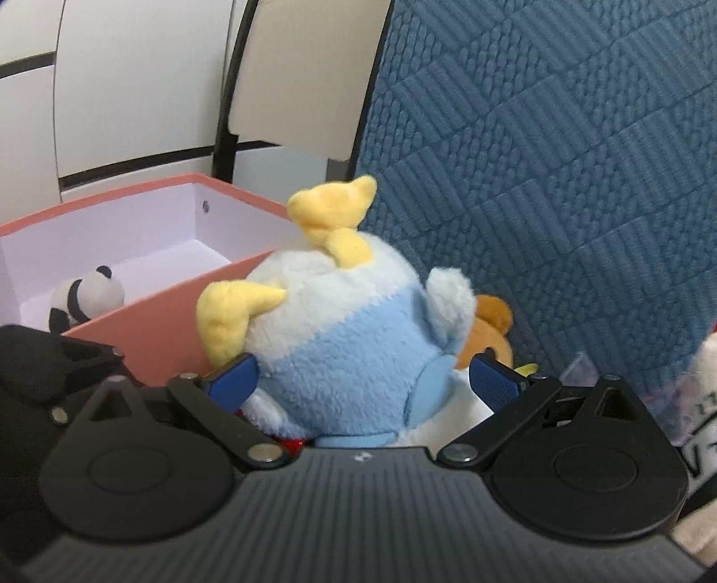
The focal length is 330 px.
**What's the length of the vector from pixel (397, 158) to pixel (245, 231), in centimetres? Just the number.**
23.0

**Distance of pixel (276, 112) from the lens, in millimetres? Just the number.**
398

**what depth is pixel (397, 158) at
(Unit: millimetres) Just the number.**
271

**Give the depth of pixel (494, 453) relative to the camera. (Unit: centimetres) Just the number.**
5.8

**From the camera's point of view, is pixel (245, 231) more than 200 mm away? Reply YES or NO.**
YES

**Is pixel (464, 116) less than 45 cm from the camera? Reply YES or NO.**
YES

